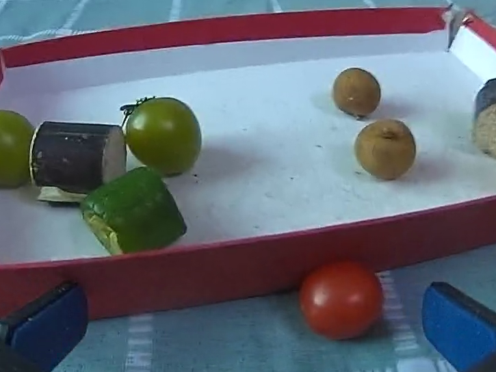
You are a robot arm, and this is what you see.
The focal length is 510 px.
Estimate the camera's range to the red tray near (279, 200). 22.1 centimetres
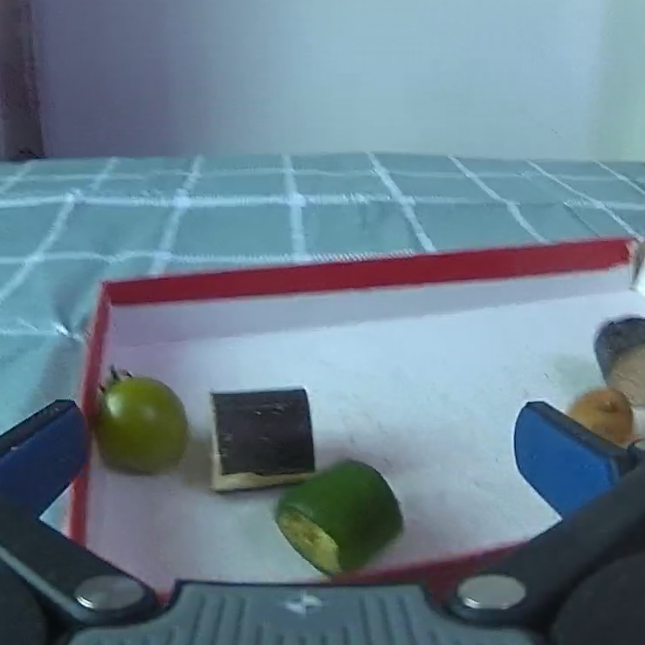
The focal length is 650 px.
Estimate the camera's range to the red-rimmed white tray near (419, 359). 30.3 centimetres
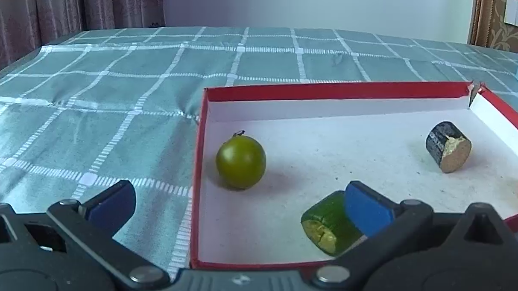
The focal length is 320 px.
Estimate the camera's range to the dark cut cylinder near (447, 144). 21.5 centimetres
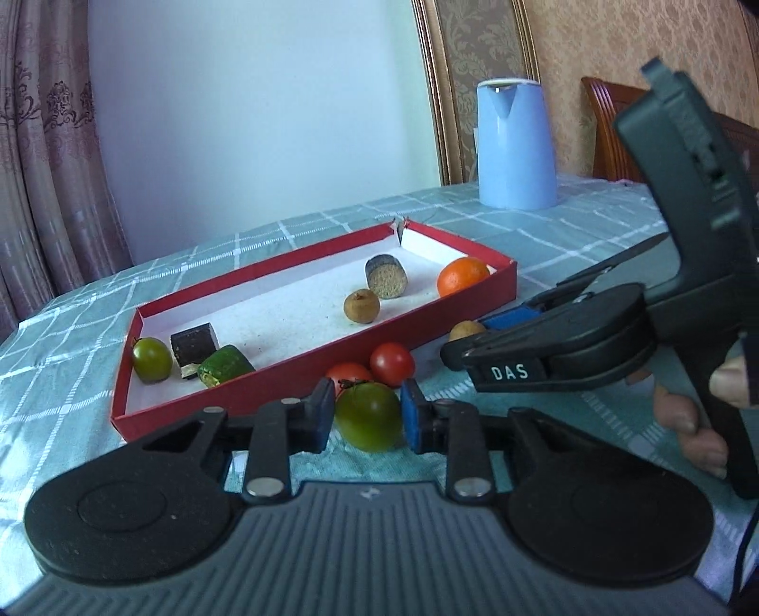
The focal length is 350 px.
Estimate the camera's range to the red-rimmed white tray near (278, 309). 32.8 centimetres
